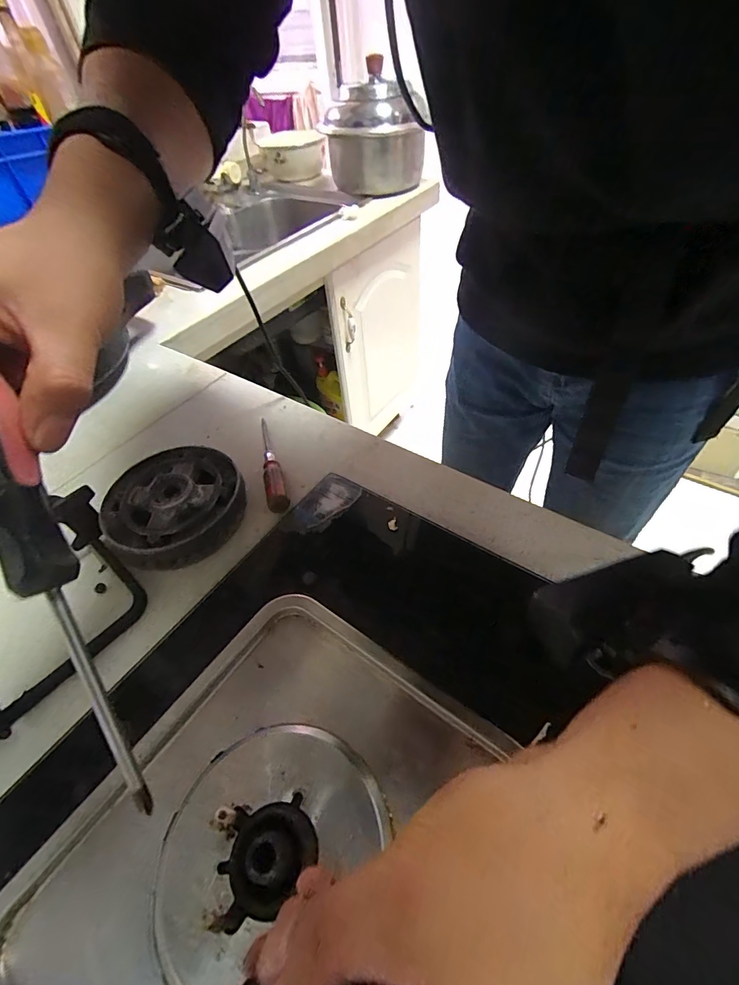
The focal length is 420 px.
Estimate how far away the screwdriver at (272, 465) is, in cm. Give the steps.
Edge pixels: (263, 419), (280, 514)
Actual size parallel to the image plane ~ 10.3 cm
Apparent size = sqrt((280 - 263)**2 + (514 - 419)**2) = 97 px
Distance = focal length * actual size / apparent size = 420 * 10.3 / 97 = 44.6 cm
